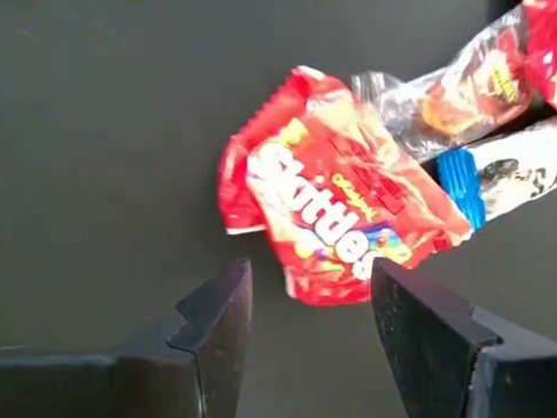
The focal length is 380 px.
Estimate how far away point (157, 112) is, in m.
0.14
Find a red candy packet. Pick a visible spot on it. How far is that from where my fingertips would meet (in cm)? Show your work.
Where the fingertips would meet: at (317, 272), depth ~ 10.9 cm
Red candy packet: at (318, 172), depth ~ 12.9 cm
Forward = object depth - fingertip depth = 12.9 - 10.9 = 2.0 cm
Right of the fingertips ~ 0.2 cm
Down from the fingertips ~ -3.1 cm
Straight-line distance = sqrt(forward**2 + right**2 + down**2) = sqrt(2.0**2 + 0.2**2 + (-3.1)**2) = 3.7 cm
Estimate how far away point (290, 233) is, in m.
0.13
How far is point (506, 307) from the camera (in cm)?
15.8
